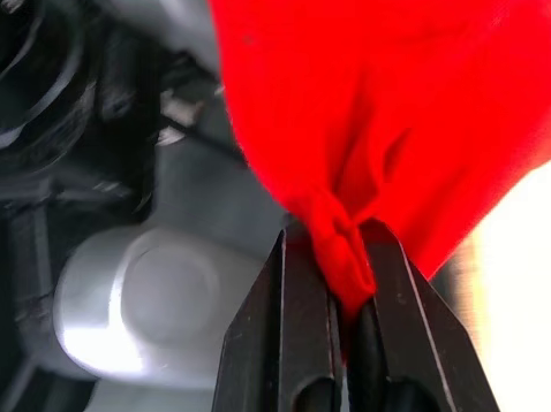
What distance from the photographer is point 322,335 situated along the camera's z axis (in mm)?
62

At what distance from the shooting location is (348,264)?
0.223 feet

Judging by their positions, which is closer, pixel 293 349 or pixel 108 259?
pixel 293 349

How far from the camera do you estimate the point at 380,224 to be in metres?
0.078

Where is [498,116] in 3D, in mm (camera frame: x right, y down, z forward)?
(53, -21, 102)

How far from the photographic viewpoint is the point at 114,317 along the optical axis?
24.5cm

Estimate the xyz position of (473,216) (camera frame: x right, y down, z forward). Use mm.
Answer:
(44, 2, 97)

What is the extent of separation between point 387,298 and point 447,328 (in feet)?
0.034

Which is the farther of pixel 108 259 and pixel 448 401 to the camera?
pixel 108 259

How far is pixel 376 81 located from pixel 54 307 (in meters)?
0.223

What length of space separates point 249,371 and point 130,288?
0.208 meters

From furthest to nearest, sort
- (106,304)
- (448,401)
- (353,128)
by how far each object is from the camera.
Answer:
(106,304) > (353,128) > (448,401)

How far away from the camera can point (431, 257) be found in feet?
0.312

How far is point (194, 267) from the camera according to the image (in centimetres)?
29.5

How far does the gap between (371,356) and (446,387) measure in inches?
0.41

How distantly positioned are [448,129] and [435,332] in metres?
0.052

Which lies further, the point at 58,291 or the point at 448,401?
the point at 58,291

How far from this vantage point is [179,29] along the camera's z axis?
1.063 ft

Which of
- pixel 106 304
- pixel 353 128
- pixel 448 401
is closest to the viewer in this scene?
pixel 448 401

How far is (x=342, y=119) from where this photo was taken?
0.302ft

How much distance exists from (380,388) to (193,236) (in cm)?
25.7

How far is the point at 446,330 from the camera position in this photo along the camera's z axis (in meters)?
0.066

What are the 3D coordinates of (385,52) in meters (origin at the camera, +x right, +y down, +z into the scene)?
(0.026, -0.037, 0.104)
